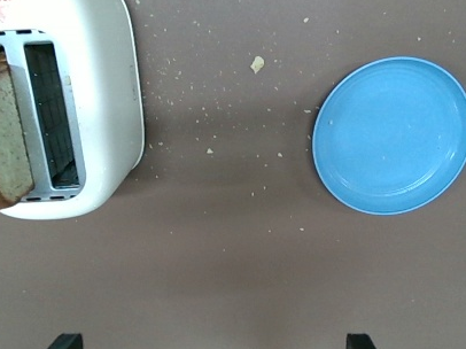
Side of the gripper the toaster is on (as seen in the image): left
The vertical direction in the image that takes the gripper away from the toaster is down.
